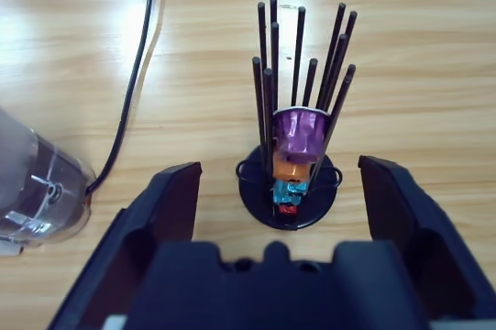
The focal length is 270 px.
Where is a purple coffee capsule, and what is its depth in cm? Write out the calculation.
Location: (299, 126)
Edges: (293, 162), (302, 107)
Size in the image = sqrt((302 - 293)**2 + (162 - 107)**2) = 56 px
Actual size ~ 3.1 cm
Distance from the camera = focal length * actual size / size in the image = 270 * 3.1 / 56 = 14.9 cm
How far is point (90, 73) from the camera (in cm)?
36.4
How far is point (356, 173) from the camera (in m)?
0.320
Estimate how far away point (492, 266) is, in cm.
28.4
